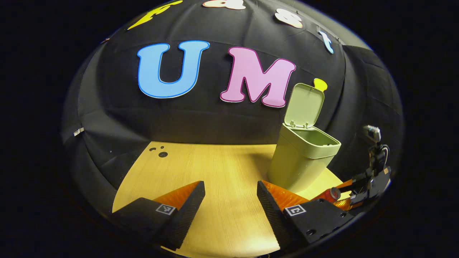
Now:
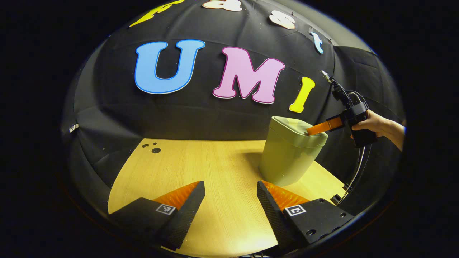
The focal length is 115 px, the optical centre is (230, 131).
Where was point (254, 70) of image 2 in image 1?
[264, 72]
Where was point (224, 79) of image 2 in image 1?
[232, 82]
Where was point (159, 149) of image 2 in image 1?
[166, 153]
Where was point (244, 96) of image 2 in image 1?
[253, 99]
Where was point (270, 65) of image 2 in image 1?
[280, 66]
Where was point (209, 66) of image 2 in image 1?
[216, 68]
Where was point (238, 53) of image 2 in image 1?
[246, 54]
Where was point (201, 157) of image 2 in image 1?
[208, 162]
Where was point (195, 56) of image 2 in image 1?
[199, 58]
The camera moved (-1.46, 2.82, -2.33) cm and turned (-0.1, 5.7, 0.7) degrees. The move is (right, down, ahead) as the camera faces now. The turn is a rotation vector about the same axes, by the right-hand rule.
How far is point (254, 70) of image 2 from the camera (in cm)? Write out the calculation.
Match in image 1: (264, 72)
Lens distortion: too large to triangulate
Depth ≈ 50.2 cm
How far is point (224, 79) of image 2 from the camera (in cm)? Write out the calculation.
Match in image 1: (232, 82)
Lens distortion: too large to triangulate
Depth ≈ 49.5 cm
